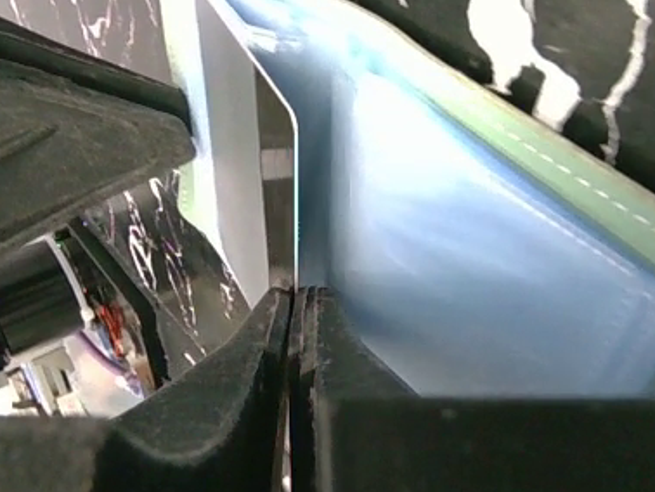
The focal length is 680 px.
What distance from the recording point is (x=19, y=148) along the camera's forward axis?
6.54 inches

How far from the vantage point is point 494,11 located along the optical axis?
9.6 cm

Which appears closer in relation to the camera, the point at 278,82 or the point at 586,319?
the point at 586,319

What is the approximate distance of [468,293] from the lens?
4.51 inches

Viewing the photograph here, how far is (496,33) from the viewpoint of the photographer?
9.8 cm

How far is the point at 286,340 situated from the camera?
0.396 feet

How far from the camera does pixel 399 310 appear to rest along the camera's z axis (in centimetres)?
13.1

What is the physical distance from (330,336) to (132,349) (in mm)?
307

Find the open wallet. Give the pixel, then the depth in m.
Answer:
(557, 269), 0.098 m

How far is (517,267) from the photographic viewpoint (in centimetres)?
10.4

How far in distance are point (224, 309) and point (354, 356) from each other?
15.2 cm

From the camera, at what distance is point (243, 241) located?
0.181 metres

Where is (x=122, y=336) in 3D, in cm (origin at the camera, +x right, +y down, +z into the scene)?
(-12.0, 5.3, 40.1)

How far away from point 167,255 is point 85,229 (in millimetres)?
154

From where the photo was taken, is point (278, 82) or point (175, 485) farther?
point (278, 82)

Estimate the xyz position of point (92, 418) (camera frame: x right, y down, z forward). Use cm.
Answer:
(-1.4, 1.0, 4.1)

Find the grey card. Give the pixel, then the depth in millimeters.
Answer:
(241, 146), 162 millimeters

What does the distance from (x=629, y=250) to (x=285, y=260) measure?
0.295 ft

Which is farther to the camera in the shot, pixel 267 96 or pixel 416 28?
pixel 267 96
